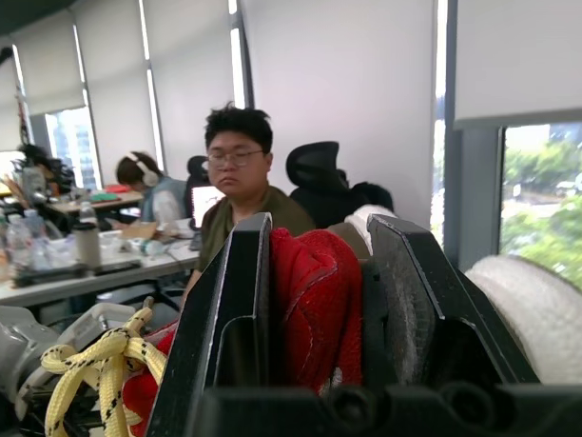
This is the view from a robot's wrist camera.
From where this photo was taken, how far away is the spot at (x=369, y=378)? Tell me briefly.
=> 7.2 centimeters, roughly.
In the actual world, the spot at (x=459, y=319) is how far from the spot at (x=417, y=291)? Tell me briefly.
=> I get 0.9 centimeters.
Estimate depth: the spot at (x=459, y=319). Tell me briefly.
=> That's 6.2 centimeters.
